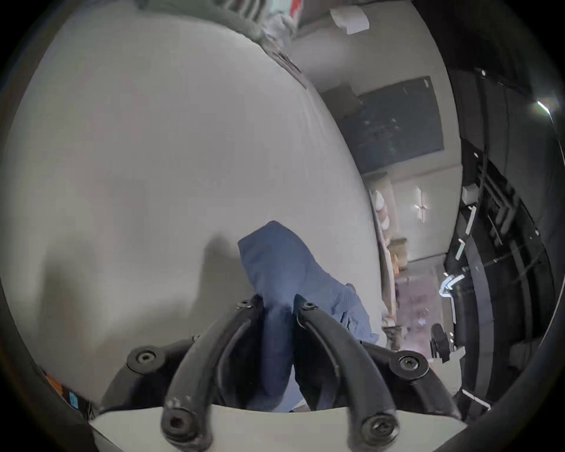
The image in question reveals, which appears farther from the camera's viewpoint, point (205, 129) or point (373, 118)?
point (373, 118)

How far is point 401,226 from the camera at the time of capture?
3.702 meters

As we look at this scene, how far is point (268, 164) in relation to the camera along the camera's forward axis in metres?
0.222

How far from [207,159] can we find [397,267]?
6049 millimetres

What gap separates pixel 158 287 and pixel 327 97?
7.007ft

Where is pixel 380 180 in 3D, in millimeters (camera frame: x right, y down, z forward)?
(1868, -873, 2784)

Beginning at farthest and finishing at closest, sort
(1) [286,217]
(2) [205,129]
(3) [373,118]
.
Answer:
(3) [373,118], (1) [286,217], (2) [205,129]

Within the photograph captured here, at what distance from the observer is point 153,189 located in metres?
0.096

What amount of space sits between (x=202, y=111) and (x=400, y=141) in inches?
131.18

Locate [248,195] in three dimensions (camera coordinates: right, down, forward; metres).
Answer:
(-0.037, -0.033, 0.179)

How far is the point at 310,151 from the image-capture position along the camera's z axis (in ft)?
1.260

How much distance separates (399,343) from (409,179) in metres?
6.491

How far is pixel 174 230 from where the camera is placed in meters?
0.105

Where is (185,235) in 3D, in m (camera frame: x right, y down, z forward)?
(-0.073, 0.007, 0.112)

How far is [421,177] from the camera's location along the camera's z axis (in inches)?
101.76

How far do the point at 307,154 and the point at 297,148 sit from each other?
0.172 ft

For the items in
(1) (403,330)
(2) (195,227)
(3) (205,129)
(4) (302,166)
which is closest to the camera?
(2) (195,227)

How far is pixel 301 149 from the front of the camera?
33.5cm

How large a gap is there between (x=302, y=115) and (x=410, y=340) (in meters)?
8.049

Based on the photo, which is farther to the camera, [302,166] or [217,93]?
[302,166]

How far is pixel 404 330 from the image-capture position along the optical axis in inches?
186.15

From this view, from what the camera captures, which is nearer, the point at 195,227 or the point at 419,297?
the point at 195,227

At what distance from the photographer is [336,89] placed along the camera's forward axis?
1417mm
